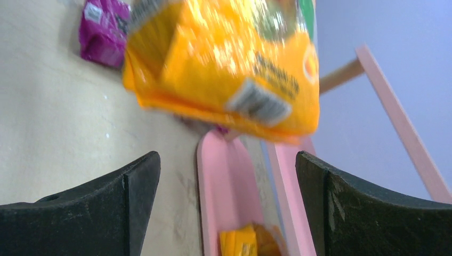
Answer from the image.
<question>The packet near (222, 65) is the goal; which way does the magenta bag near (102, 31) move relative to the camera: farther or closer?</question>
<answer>closer</answer>
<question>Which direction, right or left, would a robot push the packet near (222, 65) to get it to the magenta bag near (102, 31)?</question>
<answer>left</answer>
